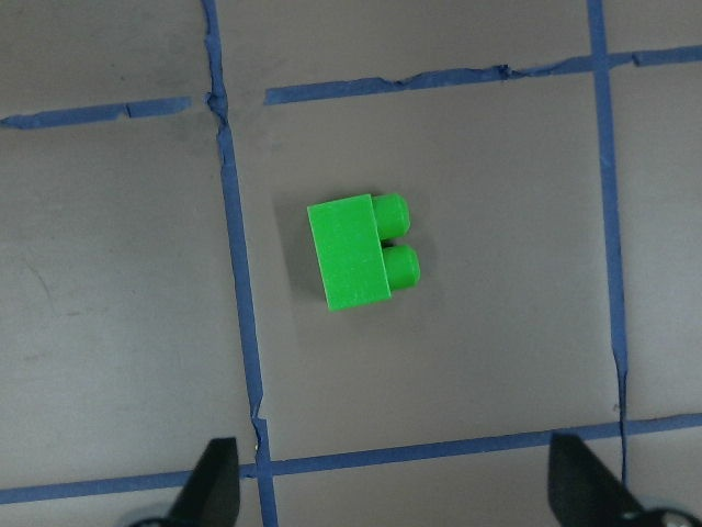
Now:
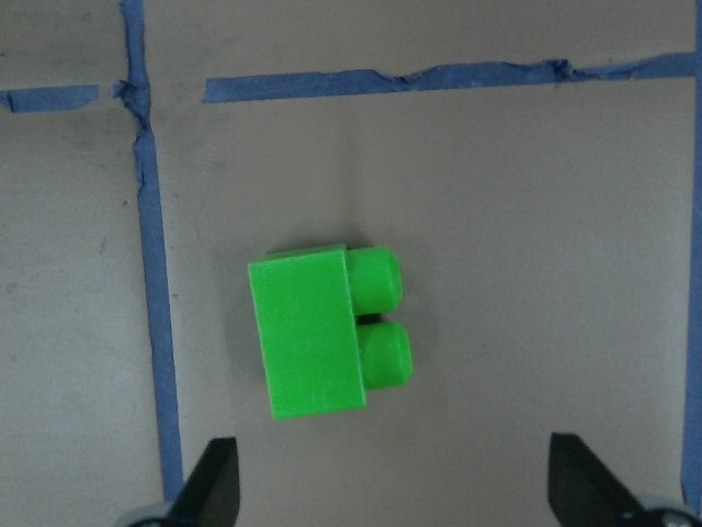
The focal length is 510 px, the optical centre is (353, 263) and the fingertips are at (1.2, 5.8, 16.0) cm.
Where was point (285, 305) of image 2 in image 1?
[333, 232]
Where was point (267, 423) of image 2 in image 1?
[318, 325]
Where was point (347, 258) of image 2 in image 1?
[372, 200]
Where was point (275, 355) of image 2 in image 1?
[328, 265]
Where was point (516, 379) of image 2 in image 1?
[491, 283]
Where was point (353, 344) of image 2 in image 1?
[380, 256]
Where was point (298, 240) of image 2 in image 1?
[335, 195]
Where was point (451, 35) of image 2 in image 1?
[429, 52]
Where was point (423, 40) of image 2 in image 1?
[411, 56]
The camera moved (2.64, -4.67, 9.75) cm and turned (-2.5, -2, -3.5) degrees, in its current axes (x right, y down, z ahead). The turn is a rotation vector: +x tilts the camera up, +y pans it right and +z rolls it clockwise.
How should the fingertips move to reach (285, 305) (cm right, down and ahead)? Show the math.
Same point in image 1: (333, 232)
Lens distortion: small
With the camera's turn undone = (333, 232) rotated by (2.5, 2, 3.5) degrees = (353, 209)
Shift in y = 209 - 305 = -96 px
Pixels from centre = 209 - 263 = -54 px
Depth = (focal length × move down - pixels from centre × move ahead) / shift = (510 × (-4.67) - (-54) × 9.75) / (-96) = (-2381.7 - (-526.5)) / (-96) = -1855.2 / (-96) = 19.3 cm
Right of the camera = (x - centre x) × depth / focal length = (285 - 353) × 19.3 / 510 = -2.6 cm
Down from the camera = (y - centre y) × depth / focal length = (305 - 263) × 19.3 / 510 = 1.6 cm
From the fingertips = (right, down, depth) - fingertips = (-2.6, 1.6, 19.3) - (1.2, 5.8, 16.0) = (-3.8, -4.2, 3.3) cm
Would the fingertips close on that exact spot? no
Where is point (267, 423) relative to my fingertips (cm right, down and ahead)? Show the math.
Same point in image 1: (318, 325)
Lens distortion: small
With the camera's turn undone = (318, 325) rotated by (2.5, 2, 3.5) degrees = (333, 301)
Shift in y = 301 - 423 = -122 px
Pixels from centre = 301 - 263 = 38 px
Depth = (focal length × move down - pixels from centre × move ahead) / shift = (510 × (-4.67) - 38 × 9.75) / (-122) = (-2381.7 - 370.5) / (-122) = -2752.2 / (-122) = 22.6 cm
Right of the camera = (x - centre x) × depth / focal length = (267 - 353) × 22.6 / 510 = -3.8 cm
Down from the camera = (y - centre y) × depth / focal length = (423 - 263) × 22.6 / 510 = 7.1 cm
From the fingertips = (right, down, depth) - fingertips = (-3.8, 7.1, 22.6) - (1.2, 5.8, 16.0) = (-5.0, 1.3, 6.6) cm
Would the fingertips close on that exact spot? no
